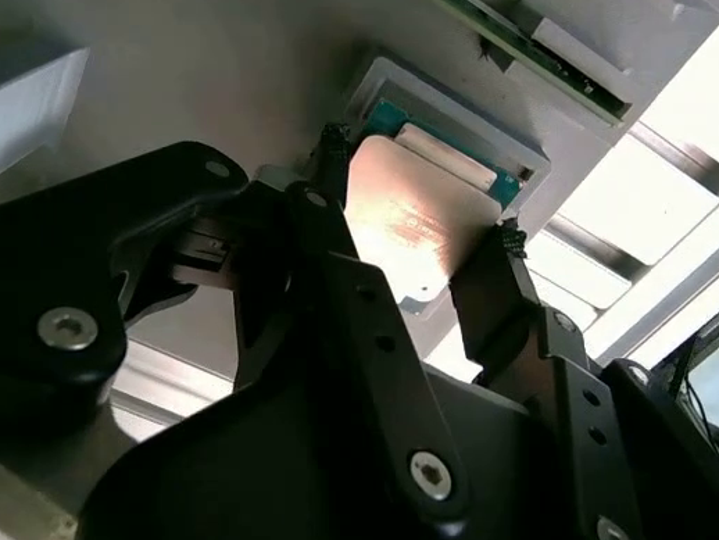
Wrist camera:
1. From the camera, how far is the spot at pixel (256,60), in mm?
Roughly 148 mm
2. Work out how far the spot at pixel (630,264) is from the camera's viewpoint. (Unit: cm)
Roughly 19.3 cm
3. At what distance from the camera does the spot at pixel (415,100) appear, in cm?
Roughly 14.1 cm
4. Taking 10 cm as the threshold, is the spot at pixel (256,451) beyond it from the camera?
No
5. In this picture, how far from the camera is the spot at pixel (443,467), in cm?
Roughly 6.6 cm
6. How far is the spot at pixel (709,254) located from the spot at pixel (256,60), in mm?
Roughly 164 mm
